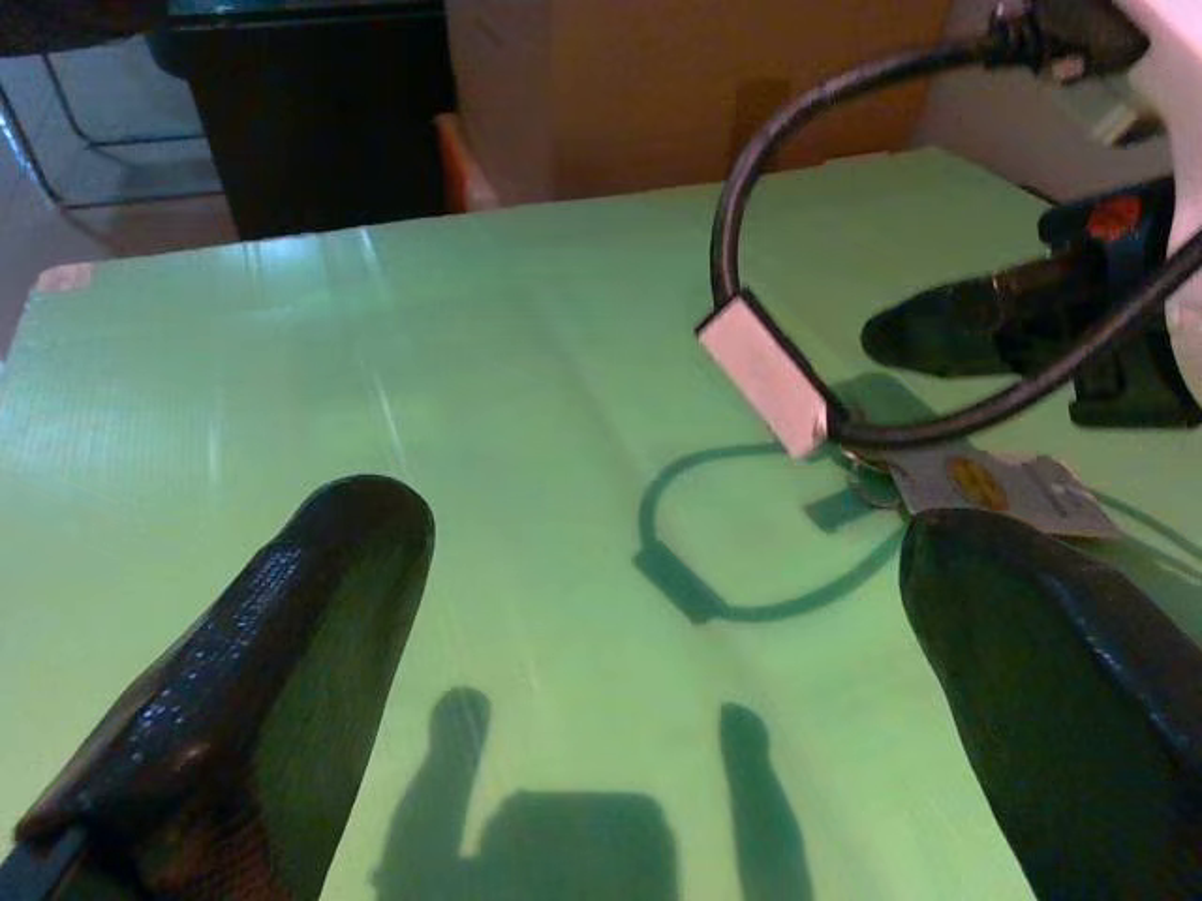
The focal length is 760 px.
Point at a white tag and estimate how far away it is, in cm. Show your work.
Position in the image: (1033, 488)
Endpoints: (891, 469), (1098, 503)
Size in the image = √((1098 - 891)² + (503 - 469)²) = 210 px
Real size ≈ 8.1 cm
Distance = focal length · real size / size in the image = 760 · 8.1 / 210 = 29.3 cm
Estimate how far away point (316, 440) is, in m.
0.292
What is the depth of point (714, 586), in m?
0.251
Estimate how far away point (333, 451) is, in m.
0.288
